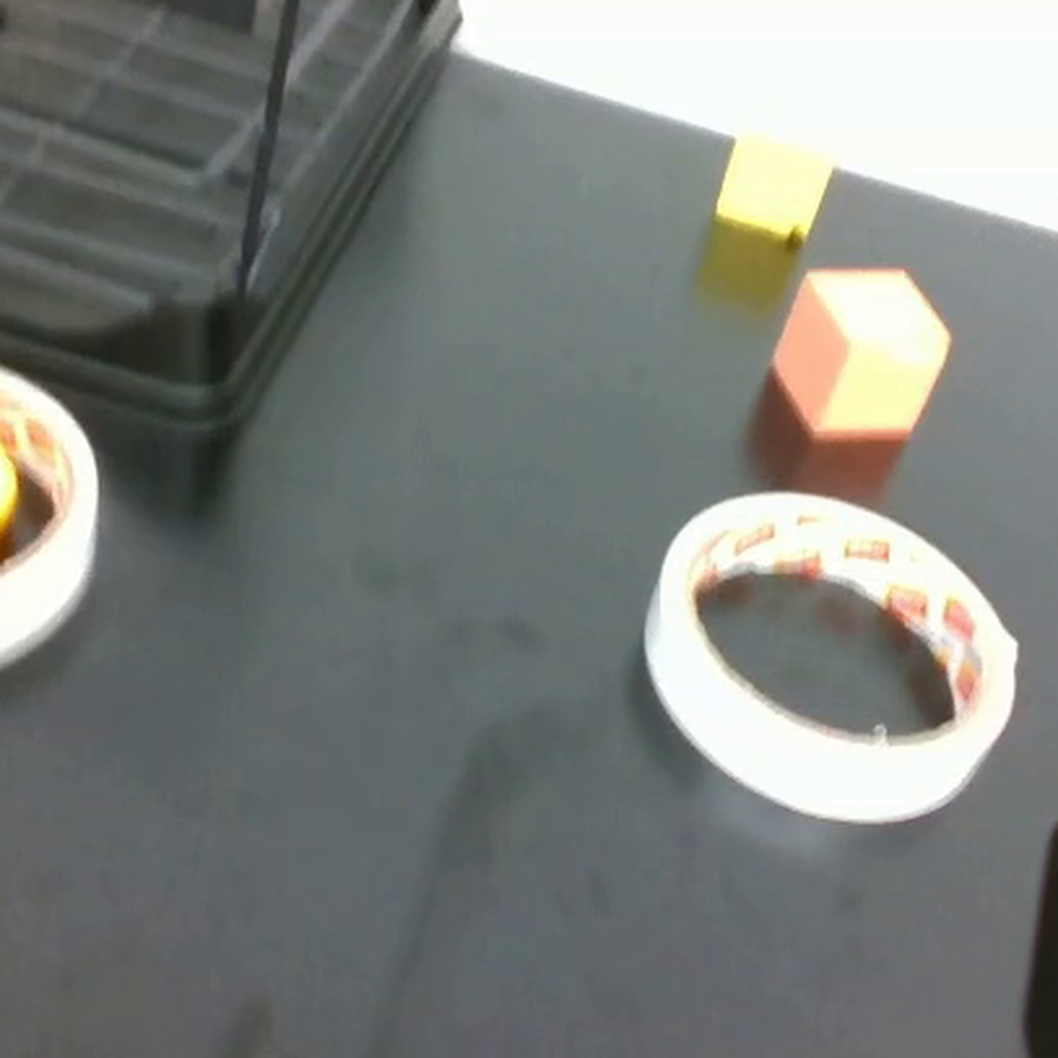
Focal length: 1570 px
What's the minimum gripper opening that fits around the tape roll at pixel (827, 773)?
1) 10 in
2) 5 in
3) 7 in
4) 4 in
4
